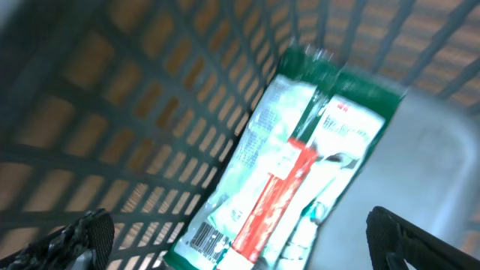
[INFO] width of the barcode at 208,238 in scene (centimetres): 3
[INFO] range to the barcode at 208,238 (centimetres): 27
